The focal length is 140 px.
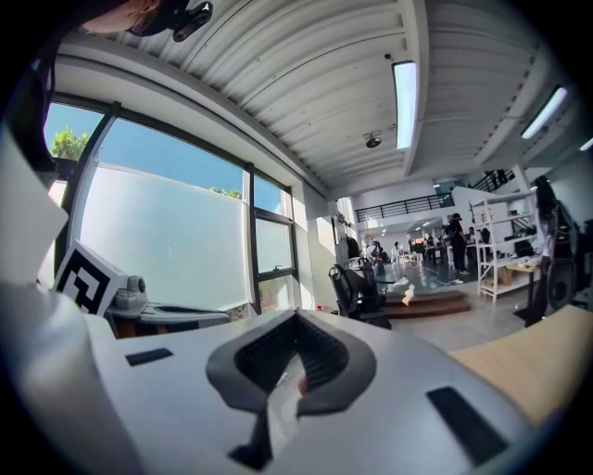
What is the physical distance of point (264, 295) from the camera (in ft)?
5.71

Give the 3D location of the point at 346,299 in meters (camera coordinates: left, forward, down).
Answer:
(-0.528, 1.455, 0.684)

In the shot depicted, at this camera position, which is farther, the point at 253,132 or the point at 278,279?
the point at 278,279

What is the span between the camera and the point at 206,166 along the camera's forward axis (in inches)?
47.41

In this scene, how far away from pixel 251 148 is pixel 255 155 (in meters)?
0.12

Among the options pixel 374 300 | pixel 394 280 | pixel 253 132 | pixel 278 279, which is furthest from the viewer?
pixel 394 280

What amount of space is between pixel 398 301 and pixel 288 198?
273.0 centimetres

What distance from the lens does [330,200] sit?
3140 millimetres

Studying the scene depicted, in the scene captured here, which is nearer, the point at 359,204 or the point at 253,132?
the point at 253,132

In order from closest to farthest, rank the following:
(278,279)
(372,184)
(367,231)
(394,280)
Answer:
1. (278,279)
2. (372,184)
3. (394,280)
4. (367,231)

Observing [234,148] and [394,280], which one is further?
[394,280]

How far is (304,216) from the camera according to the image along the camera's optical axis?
222.2 centimetres

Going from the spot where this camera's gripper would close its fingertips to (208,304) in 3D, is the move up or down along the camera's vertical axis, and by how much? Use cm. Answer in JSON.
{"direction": "down", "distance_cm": 56.1}

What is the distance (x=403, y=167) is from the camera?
2114mm

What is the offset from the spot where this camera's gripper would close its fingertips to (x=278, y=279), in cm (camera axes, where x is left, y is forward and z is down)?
(30.1, 190.1, 55.9)

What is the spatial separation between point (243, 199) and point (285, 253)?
1010 millimetres

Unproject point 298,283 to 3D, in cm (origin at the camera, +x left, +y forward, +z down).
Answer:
(0.6, 219.2, 72.7)

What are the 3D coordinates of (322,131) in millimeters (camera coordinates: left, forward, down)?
(-303, 1511, -1371)

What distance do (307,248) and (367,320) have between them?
131.1 centimetres

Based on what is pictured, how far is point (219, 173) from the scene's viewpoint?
1336mm

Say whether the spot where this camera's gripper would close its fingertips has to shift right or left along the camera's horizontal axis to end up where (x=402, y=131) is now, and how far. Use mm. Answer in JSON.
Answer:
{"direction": "right", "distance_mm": 1134}

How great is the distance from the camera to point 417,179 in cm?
214.8

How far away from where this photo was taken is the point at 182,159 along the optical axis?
3.222 feet

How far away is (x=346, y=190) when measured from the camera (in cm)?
290.6

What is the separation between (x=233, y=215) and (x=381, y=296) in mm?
2116

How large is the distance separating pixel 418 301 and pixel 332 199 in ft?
8.85

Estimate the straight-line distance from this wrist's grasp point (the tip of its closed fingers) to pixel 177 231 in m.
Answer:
1.32
